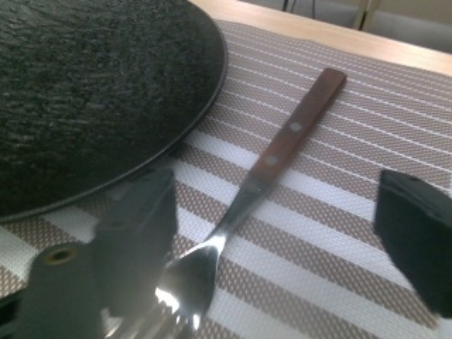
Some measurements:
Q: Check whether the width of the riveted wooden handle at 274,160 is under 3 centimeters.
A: Yes.
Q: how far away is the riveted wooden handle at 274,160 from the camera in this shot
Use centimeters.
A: 14.9 centimeters.
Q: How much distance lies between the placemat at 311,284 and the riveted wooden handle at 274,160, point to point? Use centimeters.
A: 5.8 centimeters.
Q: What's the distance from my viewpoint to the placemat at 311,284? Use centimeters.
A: 12.1 centimeters.
